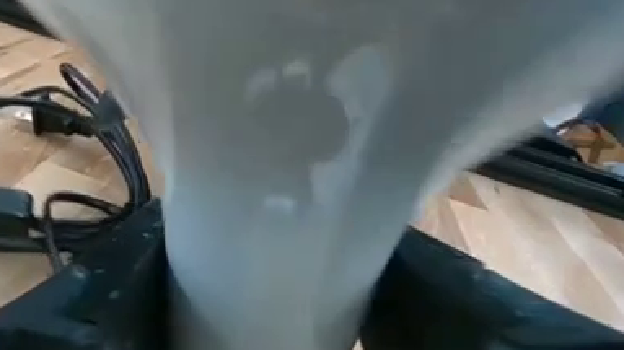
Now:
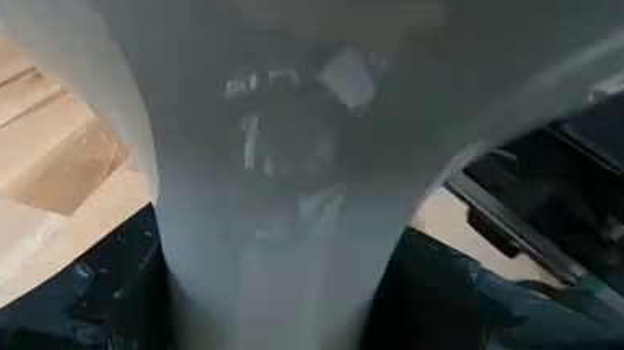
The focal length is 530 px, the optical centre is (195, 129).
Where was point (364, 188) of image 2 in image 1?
moved
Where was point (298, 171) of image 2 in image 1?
moved
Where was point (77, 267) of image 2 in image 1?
on the gripper
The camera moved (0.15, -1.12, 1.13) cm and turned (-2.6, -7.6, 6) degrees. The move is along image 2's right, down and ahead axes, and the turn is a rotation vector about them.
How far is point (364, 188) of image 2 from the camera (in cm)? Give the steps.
Match in image 1: it moved, so can't triangulate
Depth ~ 6.5 cm
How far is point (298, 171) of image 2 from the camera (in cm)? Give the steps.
Match in image 1: it moved, so can't triangulate
Depth ~ 6.4 cm
